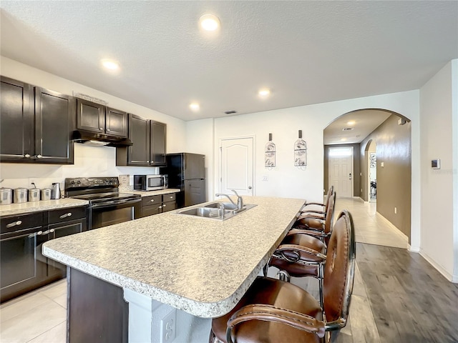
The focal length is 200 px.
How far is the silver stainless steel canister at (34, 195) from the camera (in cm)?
239.6
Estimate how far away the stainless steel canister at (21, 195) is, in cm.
228.2
